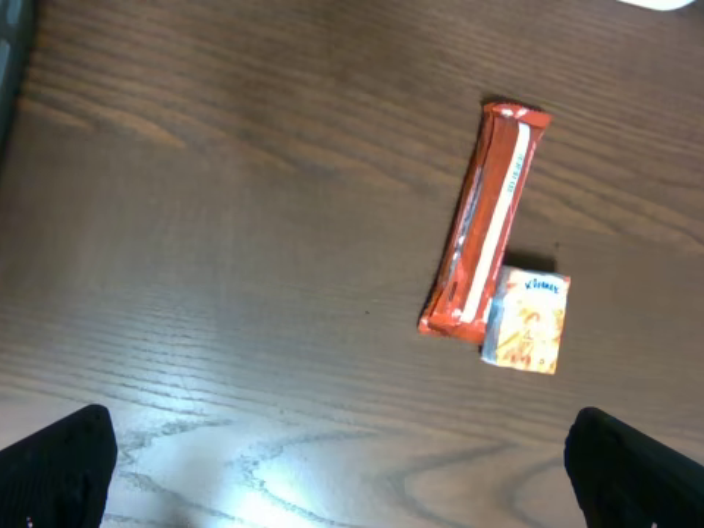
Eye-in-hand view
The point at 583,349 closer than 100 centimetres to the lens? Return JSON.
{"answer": true}
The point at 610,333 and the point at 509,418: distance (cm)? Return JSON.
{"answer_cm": 11.3}
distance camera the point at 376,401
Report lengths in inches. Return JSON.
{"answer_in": 14.1}
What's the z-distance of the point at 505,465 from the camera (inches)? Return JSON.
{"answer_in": 15.2}
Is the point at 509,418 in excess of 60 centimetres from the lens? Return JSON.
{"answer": false}
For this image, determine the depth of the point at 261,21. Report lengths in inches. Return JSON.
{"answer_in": 12.8}
